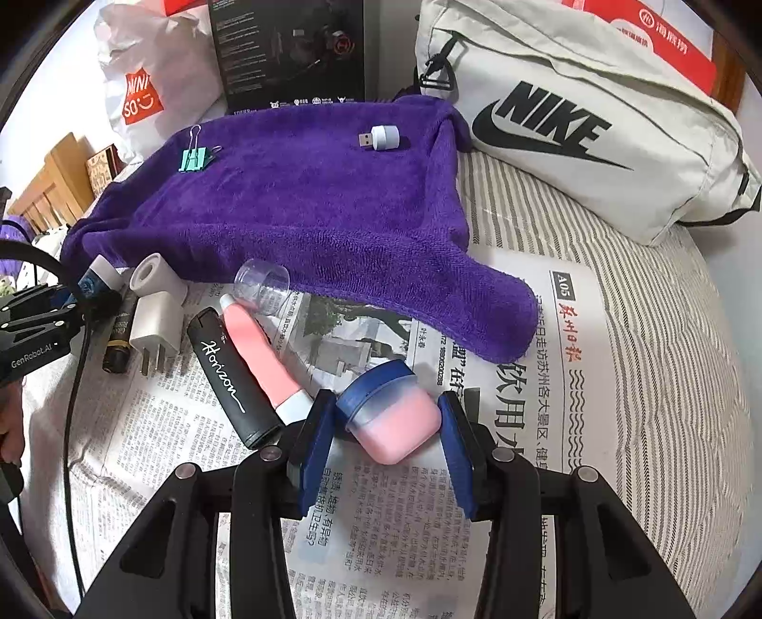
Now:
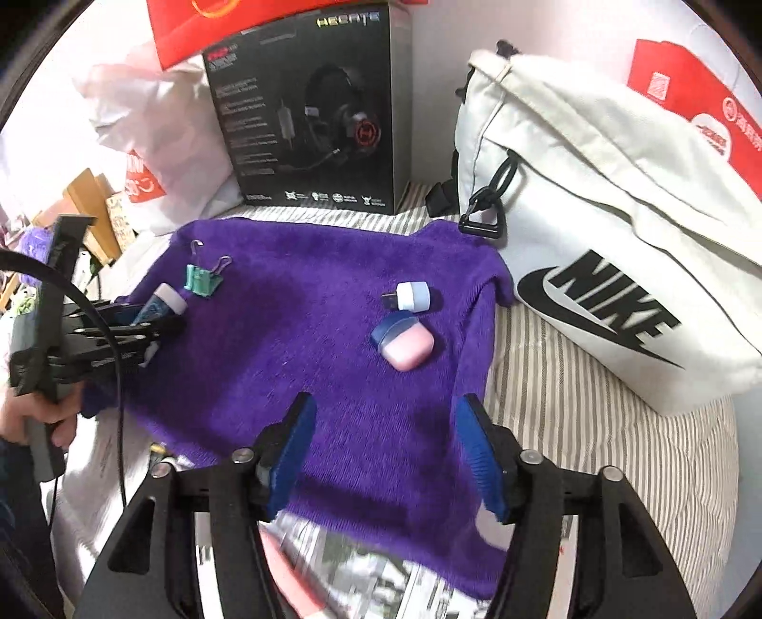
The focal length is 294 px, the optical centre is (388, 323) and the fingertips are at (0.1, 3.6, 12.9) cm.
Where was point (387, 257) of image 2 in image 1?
[362, 117]
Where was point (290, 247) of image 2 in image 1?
[278, 126]
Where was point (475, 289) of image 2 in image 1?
[436, 123]
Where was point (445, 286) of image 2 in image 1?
[411, 132]
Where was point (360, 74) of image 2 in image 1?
[340, 4]
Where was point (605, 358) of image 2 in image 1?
[559, 179]
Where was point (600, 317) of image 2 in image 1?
[544, 133]
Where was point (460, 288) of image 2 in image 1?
[424, 129]
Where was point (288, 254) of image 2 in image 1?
[276, 131]
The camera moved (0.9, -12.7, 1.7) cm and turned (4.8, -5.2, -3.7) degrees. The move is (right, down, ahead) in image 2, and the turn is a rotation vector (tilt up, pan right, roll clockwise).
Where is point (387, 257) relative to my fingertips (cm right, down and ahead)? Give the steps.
Match in image 1: (362, 117)
Lens distortion: too large to triangulate
Depth by eye ≈ 23.7 cm
Right of the camera = (x - centre x) · depth / focal length = (387 - 388) · 23.7 / 294 = -0.1 cm
Down from the camera = (y - centre y) · depth / focal length = (257 - 323) · 23.7 / 294 = -5.3 cm
Offset = (right, down, depth) - fingertips = (-0.1, -5.3, 23.7) - (0.1, 3.6, 12.9) = (-0.2, -8.9, 10.8) cm
If I closed now, would that point be between the fingertips? no
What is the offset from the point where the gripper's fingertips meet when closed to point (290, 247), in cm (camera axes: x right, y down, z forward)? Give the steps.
Match in image 1: (278, 126)
Lens distortion: too large to triangulate
Depth by eye ≈ 25.6 cm
Right of the camera ≈ -9.1 cm
Down from the camera ≈ -7.0 cm
Offset = (right, down, depth) - fingertips = (-9.1, -7.0, 25.6) - (0.1, 3.6, 12.9) = (-9.2, -10.6, 12.7) cm
If I closed now, would that point be between the fingertips? no
